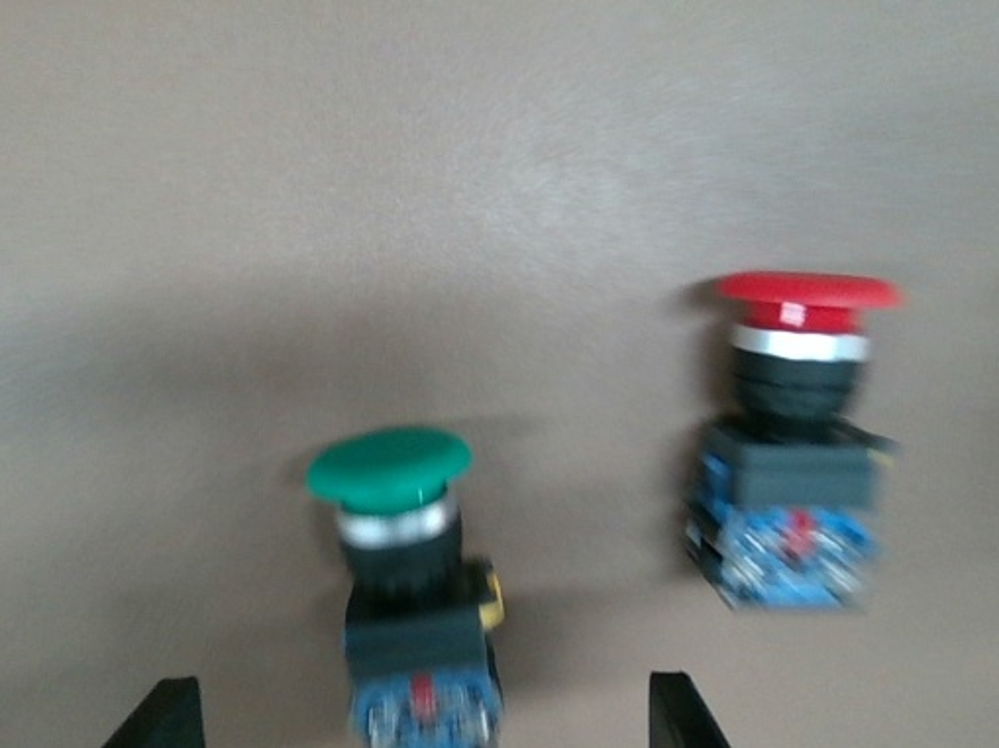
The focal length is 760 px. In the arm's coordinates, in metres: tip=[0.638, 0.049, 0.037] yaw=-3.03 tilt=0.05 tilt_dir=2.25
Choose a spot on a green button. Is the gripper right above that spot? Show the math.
Green button: pixel (415, 593)
Going straight down, the gripper lands at: (427, 655)
Gap right in the image ≈ -0.002 m
Gap up in the image ≈ 0.014 m
Image right, in the arm's axes = (cos(yaw), sin(yaw)) = (cos(-3.03), sin(-3.03)) = (-0.994, -0.111)
Image up, in the arm's axes = (-sin(yaw), cos(yaw)) = (0.111, -0.994)
Move = gap right * image right + gap up * image up = -0.002 * (-0.994, -0.111) + 0.014 * (0.111, -0.994) = (0.004, -0.014) m
Goal = tip + move = (0.638, 0.049) + (0.004, -0.014) = (0.642, 0.035) m
Length of the move = sqrt(0.004^2 + (-0.014)^2) = 0.015 m
Lined up (within 0.02 m)? 0.015 < 0.02, so yes
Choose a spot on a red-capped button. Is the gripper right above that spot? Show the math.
Red-capped button: pixel (793, 440)
Going straight down, the gripper lands at: (427, 655)
Gap right in the image ≈ 0.086 m
Gap up in the image ≈ 0.050 m
Image right, in the arm's axes = (cos(yaw), sin(yaw)) = (cos(-3.03), sin(-3.03)) = (-0.994, -0.111)
Image up, in the arm's axes = (-sin(yaw), cos(yaw)) = (0.111, -0.994)
Move = gap right * image right + gap up * image up = 0.086 * (-0.994, -0.111) + 0.050 * (0.111, -0.994) = (-0.080, -0.059) m
Goal = tip + move = (0.638, 0.049) + (-0.080, -0.059) = (0.558, -0.010) m
Length of the move = sqrt((-0.080)^2 + (-0.059)^2) = 0.099 m
Lined up (within 0.02 m)? 0.099 >= 0.02, so no
